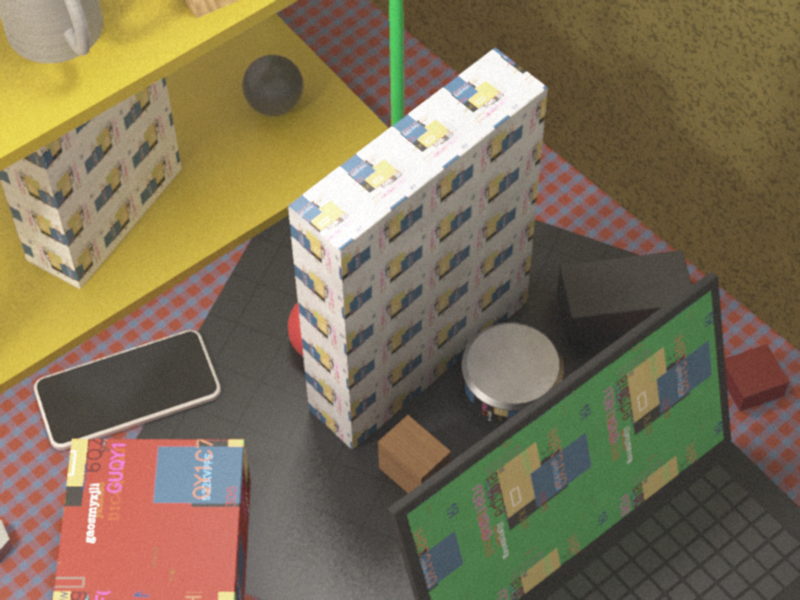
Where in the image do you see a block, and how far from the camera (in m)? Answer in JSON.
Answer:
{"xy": [755, 377], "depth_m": 1.500}

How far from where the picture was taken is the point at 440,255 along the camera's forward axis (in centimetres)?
137.2

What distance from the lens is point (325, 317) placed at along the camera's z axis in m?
1.347

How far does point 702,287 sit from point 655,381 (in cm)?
8.1

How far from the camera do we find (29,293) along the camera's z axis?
5.128 feet

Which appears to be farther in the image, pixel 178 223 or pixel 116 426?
pixel 178 223

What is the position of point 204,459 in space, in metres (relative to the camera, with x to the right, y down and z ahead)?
(-0.153, 0.125, 1.405)

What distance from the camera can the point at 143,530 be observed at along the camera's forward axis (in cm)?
137.3

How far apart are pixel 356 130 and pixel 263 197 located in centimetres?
11.2

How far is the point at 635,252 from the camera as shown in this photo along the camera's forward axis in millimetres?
1598

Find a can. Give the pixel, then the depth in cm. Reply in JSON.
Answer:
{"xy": [509, 369], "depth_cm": 149.3}

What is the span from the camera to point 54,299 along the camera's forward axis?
1.559 m

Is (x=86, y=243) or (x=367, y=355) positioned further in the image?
(x=86, y=243)

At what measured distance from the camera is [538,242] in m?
1.604

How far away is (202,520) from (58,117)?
1.064ft

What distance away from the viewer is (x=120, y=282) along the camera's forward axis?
156.8 cm

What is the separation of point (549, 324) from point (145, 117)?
390 mm

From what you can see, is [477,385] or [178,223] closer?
[477,385]

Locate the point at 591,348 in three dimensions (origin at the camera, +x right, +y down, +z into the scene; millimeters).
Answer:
(165, 42, 1544)
